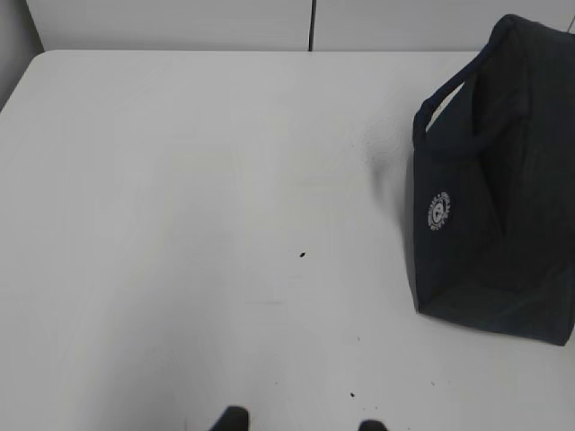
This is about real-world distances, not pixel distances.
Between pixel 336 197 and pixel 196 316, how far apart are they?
187mm

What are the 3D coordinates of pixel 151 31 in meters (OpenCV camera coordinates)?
(-0.197, -0.245, 0.645)

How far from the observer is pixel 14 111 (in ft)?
1.764

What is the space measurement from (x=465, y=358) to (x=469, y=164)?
0.513 feet

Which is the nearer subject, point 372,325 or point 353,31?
point 372,325

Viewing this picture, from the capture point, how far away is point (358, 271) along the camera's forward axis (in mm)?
408

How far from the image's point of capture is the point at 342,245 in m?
0.427

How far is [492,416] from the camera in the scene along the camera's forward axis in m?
0.331

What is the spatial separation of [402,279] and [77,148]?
37.8 cm

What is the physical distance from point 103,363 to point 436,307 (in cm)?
26.6

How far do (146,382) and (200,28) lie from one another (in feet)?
1.619

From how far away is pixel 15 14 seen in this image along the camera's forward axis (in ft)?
2.031

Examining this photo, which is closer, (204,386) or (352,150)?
(204,386)

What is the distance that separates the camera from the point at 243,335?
1.198ft

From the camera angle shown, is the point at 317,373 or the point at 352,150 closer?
the point at 317,373

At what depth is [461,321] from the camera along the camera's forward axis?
0.366 metres

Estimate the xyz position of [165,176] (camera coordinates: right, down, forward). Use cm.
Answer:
(-13.2, -2.7, 47.9)

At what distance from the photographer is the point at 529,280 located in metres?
0.308

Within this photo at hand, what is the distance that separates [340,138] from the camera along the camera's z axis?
0.526 meters

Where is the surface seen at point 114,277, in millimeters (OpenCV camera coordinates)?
(-154, 68, 396)

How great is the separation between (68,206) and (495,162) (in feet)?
1.280
